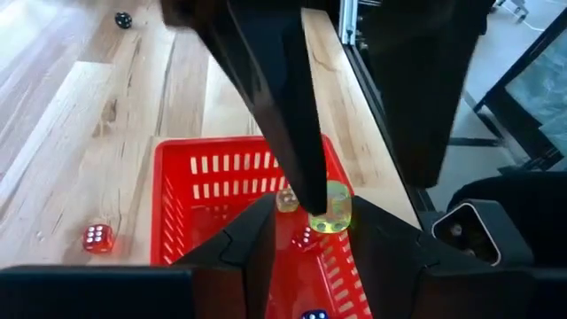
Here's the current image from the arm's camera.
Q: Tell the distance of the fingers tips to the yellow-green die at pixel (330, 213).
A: 15 mm
